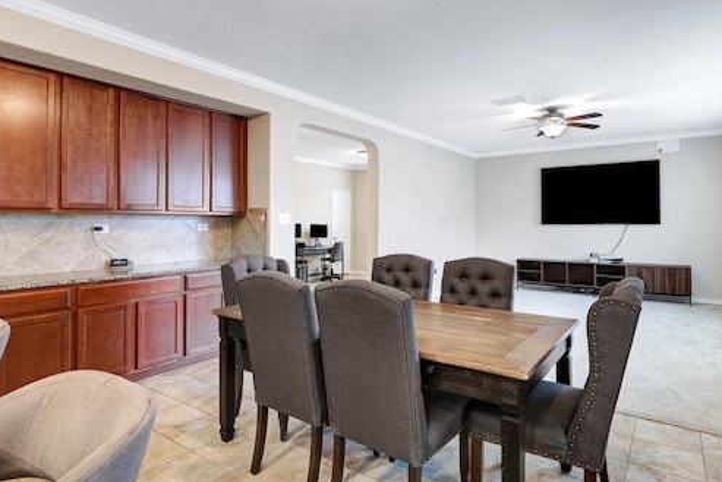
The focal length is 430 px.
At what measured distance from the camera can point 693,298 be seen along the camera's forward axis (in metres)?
6.69

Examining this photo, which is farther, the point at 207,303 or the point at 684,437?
the point at 207,303

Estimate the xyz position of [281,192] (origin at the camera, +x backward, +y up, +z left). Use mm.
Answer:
(-4312, 499, 802)

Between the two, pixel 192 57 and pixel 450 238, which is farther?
pixel 450 238

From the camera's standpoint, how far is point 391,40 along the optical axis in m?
3.18

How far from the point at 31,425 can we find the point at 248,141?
3656mm

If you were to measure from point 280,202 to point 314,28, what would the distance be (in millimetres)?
1806

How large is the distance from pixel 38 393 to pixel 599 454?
186cm

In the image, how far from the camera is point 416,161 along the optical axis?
21.5 ft

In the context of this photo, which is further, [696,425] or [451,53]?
[451,53]

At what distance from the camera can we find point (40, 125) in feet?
9.95

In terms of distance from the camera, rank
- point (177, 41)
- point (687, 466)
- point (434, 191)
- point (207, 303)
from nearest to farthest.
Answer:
point (687, 466) → point (177, 41) → point (207, 303) → point (434, 191)

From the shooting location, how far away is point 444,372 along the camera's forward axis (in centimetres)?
175

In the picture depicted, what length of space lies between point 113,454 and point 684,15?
3.83 meters

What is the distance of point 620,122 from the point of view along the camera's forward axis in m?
5.84

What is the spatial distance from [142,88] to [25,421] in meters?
3.08

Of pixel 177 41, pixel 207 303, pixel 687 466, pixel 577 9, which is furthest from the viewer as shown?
pixel 207 303

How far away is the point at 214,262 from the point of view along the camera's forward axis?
4326 millimetres

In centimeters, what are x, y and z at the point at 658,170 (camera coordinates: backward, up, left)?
(-685, 115, -480)

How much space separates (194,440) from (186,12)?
8.84ft

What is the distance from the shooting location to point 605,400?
162 centimetres

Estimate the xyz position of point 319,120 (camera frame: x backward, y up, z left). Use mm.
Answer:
(-4774, 1369, 465)

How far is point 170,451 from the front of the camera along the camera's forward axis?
97.8 inches
